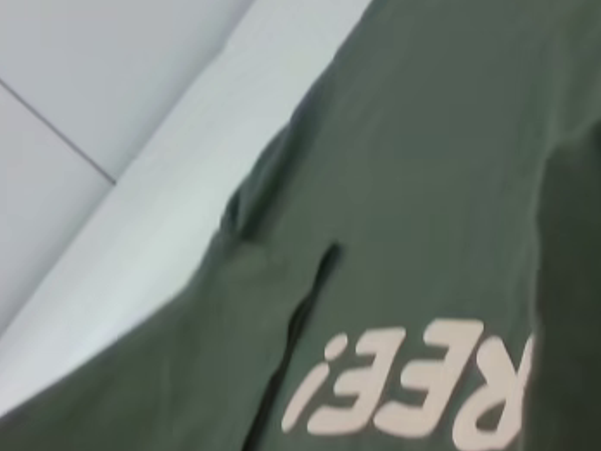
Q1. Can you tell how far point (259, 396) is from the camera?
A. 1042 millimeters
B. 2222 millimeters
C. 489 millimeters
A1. C. 489 millimeters

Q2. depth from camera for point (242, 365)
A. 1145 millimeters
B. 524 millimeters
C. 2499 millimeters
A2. B. 524 millimeters

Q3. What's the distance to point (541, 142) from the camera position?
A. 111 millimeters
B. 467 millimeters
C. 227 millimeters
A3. B. 467 millimeters

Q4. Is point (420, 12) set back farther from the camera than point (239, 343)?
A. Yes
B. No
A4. A. Yes

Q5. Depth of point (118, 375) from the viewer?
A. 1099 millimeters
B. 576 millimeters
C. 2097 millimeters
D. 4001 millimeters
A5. B. 576 millimeters

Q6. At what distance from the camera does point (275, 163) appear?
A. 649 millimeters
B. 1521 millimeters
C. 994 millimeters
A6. A. 649 millimeters

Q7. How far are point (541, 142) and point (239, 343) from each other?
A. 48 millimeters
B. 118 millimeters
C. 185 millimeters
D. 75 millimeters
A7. C. 185 millimeters

